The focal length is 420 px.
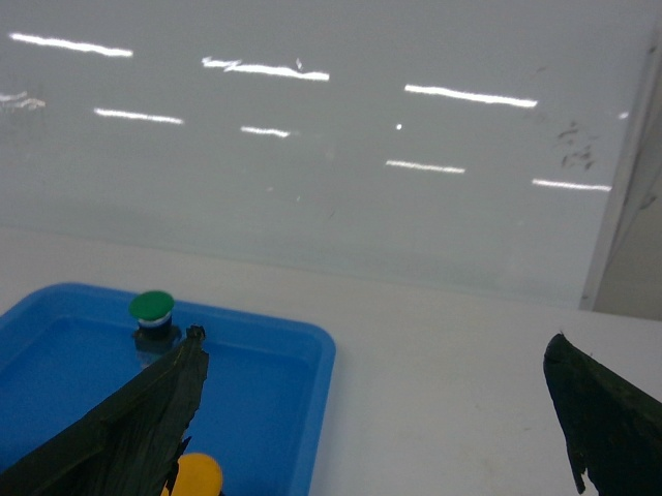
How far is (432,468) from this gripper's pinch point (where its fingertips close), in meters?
0.299

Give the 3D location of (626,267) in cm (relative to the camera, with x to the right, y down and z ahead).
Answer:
(41.1, 1.0, 59.1)

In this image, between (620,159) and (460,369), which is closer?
(460,369)

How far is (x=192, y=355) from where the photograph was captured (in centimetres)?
9.0

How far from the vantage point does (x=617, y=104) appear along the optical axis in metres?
0.517

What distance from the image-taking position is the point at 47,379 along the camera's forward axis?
38.3cm

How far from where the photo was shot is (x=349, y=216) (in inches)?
22.47

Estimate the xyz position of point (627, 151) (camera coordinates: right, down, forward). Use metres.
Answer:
(0.370, -0.141, 0.529)

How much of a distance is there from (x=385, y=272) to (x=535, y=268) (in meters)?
0.207

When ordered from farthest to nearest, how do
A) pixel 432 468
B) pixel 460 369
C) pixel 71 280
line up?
pixel 71 280 → pixel 460 369 → pixel 432 468

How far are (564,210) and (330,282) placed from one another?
12.87 inches

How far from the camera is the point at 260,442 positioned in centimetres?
34.8

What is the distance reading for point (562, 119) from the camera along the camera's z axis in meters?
0.523

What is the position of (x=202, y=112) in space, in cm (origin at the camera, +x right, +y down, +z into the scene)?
(-18.1, -19.7, 54.6)

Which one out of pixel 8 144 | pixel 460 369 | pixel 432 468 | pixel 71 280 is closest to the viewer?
pixel 432 468

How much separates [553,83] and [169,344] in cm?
53.6

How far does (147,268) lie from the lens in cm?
54.5

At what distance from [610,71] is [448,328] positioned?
376 millimetres

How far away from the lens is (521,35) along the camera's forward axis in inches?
19.51

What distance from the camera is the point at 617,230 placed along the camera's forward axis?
0.556 meters

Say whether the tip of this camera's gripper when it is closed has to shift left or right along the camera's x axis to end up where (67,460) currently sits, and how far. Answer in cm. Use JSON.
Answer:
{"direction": "left", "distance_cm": 5.0}

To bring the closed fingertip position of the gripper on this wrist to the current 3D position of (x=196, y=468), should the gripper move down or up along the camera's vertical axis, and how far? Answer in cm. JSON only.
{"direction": "down", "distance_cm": 10.4}

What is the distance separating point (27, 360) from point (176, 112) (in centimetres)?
34.1

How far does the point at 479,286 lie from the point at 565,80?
0.286 metres

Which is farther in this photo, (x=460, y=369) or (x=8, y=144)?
(x=8, y=144)

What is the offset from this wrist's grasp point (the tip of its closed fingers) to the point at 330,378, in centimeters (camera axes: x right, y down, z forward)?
(-1.7, 8.6, 27.7)

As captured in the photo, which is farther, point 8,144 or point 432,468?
point 8,144
